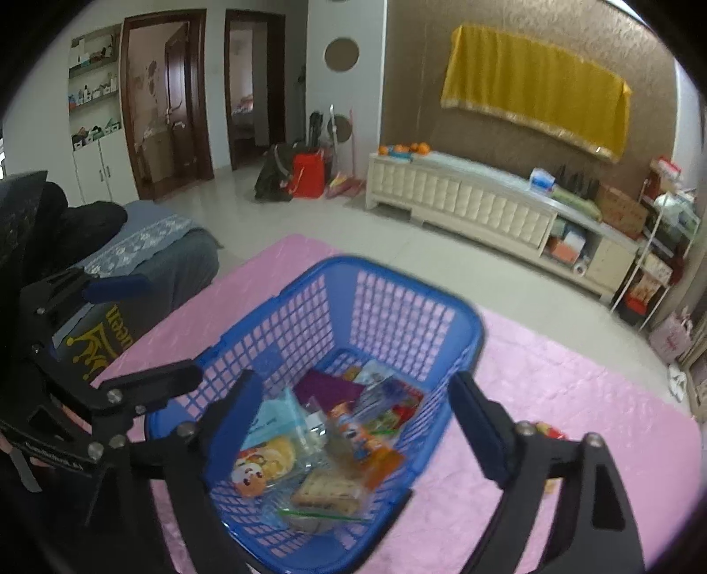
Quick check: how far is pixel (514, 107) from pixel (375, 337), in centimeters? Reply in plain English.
Looks like 147.4 cm.
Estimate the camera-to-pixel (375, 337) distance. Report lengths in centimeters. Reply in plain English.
That's 30.0 cm.
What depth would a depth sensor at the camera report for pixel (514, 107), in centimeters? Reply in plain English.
I'd say 95.1 cm.
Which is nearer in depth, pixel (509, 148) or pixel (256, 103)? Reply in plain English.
Pixel (509, 148) is nearer the lens.
